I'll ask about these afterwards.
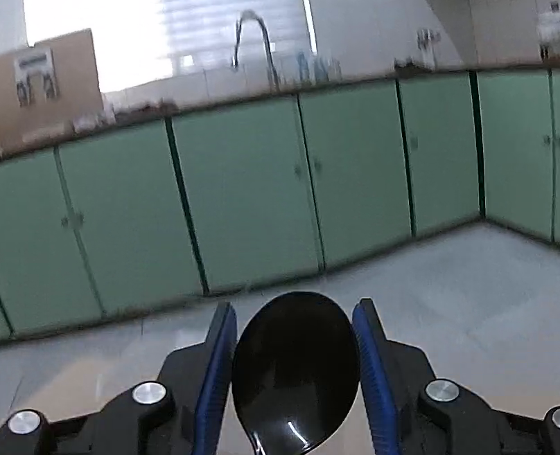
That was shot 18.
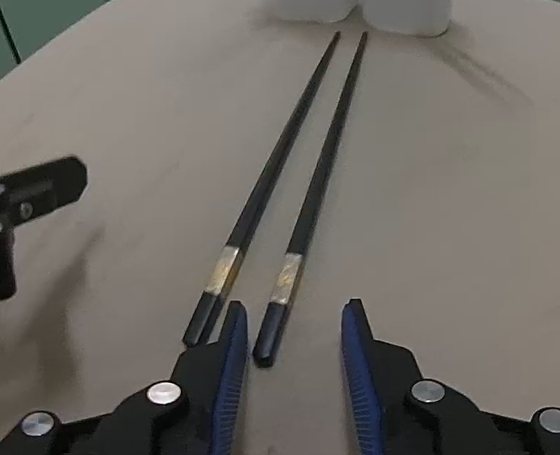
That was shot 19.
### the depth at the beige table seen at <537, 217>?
0.15 meters

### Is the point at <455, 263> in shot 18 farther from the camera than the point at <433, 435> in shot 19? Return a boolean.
True

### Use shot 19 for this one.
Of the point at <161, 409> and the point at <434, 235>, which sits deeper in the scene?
The point at <434, 235>

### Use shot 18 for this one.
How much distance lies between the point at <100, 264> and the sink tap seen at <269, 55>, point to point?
1.22 meters

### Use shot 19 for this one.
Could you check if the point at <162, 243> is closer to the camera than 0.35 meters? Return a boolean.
True

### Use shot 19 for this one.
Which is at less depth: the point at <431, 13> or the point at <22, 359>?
The point at <22, 359>

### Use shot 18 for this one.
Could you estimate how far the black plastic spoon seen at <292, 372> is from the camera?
0.11 meters

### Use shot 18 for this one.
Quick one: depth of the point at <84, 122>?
1.49 meters

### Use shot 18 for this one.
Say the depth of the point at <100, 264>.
1.54 meters

